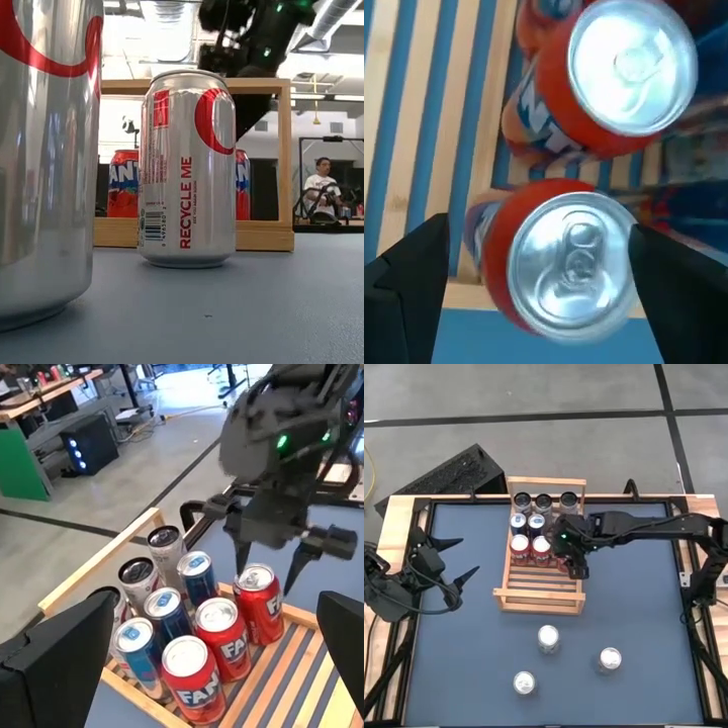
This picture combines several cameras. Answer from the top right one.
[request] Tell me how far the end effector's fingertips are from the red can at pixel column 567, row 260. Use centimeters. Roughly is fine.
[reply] 1 cm
